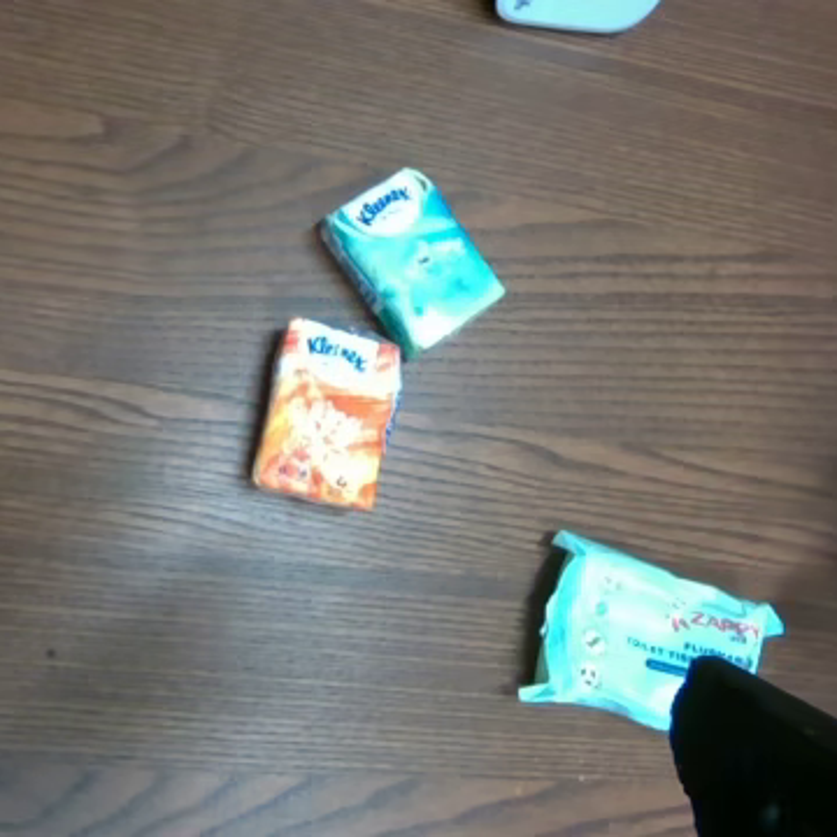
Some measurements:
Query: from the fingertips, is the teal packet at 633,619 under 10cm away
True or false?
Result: False
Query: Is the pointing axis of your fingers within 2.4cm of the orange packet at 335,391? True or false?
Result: False
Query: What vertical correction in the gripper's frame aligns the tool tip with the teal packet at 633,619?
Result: Down: 6.3in
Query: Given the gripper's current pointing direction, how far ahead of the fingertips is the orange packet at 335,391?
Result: 8.7in
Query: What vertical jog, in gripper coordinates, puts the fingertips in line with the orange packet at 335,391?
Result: Down: 2.2in
